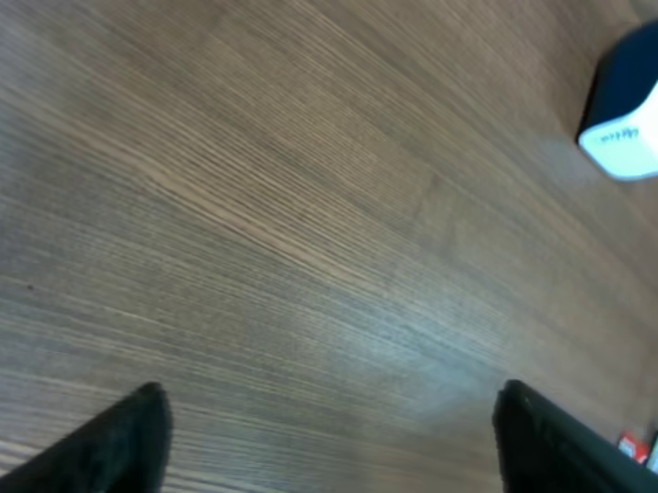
1. closer to camera: the spot at x=37, y=469 or the spot at x=102, y=390?
[a] the spot at x=102, y=390
[b] the spot at x=37, y=469
b
2. Given 9.4 centimeters, is the spot at x=124, y=359 nearer the camera than that?
[a] No
[b] Yes
a
3. What's the camera's distance to the spot at x=569, y=400?
[a] 27 centimeters
[b] 40 centimeters
b
4. What is the depth value of the spot at x=44, y=167?
[a] 12 centimeters
[b] 19 centimeters
[c] 8 centimeters
b
5. Between the spot at x=639, y=180 and the spot at x=339, y=73, which is at greater depth?
[a] the spot at x=639, y=180
[b] the spot at x=339, y=73
a
